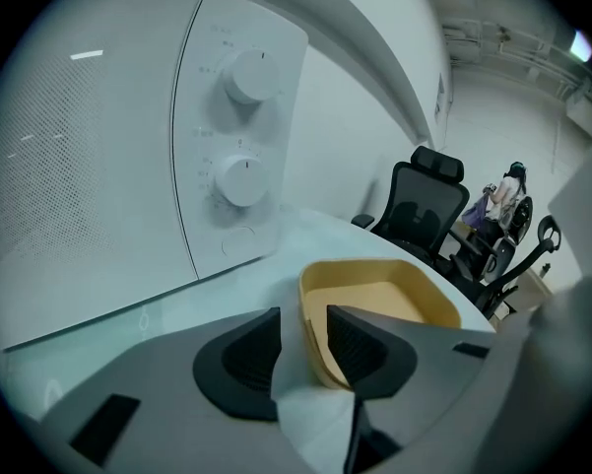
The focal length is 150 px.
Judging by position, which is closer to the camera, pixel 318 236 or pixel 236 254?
pixel 236 254

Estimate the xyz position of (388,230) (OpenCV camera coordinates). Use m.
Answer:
(0.619, -0.045, 0.894)

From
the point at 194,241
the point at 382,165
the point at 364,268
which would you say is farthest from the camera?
the point at 382,165

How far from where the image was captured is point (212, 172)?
0.316 ft

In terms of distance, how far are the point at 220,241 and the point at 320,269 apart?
0.338ft

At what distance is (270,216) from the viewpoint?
0.157 metres

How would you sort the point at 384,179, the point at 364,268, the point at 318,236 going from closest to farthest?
1. the point at 364,268
2. the point at 318,236
3. the point at 384,179

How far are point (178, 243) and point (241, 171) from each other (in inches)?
3.02

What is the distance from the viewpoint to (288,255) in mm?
218

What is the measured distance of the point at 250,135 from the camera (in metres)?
0.099

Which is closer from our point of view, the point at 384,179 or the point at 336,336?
the point at 336,336

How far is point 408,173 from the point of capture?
2.539 ft

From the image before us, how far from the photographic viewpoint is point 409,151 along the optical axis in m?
1.182

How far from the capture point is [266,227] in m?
0.162

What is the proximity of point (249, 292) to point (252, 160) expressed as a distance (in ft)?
0.426

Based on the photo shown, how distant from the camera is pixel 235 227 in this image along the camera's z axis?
0.134m

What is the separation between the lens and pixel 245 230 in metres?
0.144

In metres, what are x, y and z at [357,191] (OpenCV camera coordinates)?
(0.407, -0.304, 0.923)

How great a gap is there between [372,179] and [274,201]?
3.567ft

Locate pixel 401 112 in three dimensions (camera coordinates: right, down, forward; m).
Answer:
(0.815, -0.973, 0.795)

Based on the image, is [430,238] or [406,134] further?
[406,134]

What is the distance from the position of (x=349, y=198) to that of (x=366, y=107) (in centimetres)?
54.8

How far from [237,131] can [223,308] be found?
0.155 meters
